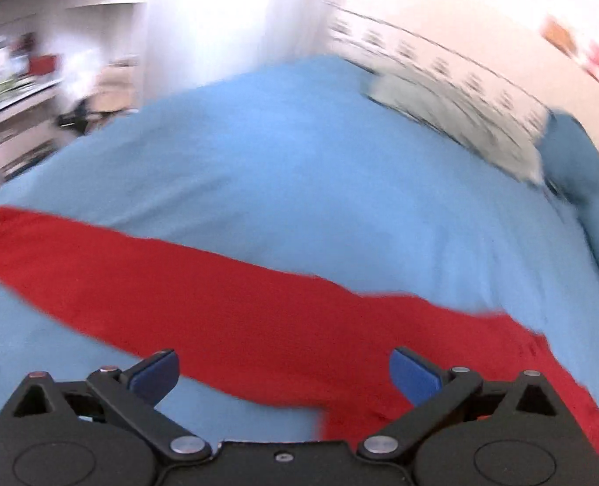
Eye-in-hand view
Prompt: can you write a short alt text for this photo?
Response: a gripper hovers over a bed with blue bedding and a piece of red fabric spread across it.

Prompt: What's the difference between how far the point located at (134,275) is and how far the surface at (340,422) is from the camera?
Response: My estimate is 4.5cm.

Prompt: Nearer to camera: the surface at (472,234), or the surface at (112,252)?
Response: It's the surface at (112,252).

Prompt: Next, the distance between the surface at (343,89) and the point located at (134,275).
Response: It's about 89.0cm.

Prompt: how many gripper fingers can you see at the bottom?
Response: two

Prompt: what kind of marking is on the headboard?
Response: a row of small dark motifs

